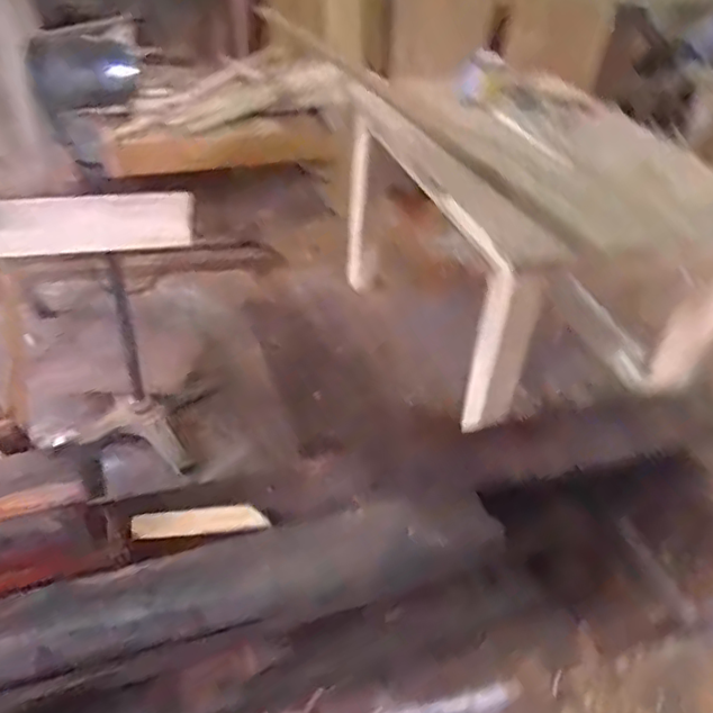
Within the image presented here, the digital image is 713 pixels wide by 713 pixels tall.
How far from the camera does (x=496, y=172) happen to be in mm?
2034

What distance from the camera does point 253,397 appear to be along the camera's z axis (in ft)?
7.26

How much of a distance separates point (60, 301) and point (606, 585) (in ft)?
6.69

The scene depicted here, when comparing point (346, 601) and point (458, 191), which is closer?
point (346, 601)

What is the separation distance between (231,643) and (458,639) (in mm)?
507

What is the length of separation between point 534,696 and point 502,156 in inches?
57.07

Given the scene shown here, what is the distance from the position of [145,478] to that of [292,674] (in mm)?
679

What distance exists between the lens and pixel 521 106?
2.23 m

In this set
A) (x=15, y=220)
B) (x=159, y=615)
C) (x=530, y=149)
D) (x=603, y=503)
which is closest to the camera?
(x=15, y=220)

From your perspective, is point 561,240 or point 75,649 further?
point 561,240

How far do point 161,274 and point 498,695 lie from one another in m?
1.83

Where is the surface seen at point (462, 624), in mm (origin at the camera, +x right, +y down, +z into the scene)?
(238, 602, 1518)

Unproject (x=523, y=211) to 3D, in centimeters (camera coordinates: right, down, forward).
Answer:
(50.8, -43.9, 205.6)

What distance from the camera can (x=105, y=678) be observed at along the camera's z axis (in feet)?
4.23

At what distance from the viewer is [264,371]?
2.22 m

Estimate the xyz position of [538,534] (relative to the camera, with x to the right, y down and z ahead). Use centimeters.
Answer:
(44.6, 43.7, 166.0)

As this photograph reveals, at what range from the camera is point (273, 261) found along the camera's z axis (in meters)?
2.89

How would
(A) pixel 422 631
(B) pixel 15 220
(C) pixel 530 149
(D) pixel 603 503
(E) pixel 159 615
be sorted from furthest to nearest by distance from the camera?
1. (C) pixel 530 149
2. (D) pixel 603 503
3. (A) pixel 422 631
4. (E) pixel 159 615
5. (B) pixel 15 220

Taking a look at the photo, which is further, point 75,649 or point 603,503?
point 603,503

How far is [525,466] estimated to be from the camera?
1.79 metres

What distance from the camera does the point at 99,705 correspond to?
1.28 m

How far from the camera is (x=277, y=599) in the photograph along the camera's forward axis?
140.6 cm

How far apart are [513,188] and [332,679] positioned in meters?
1.43
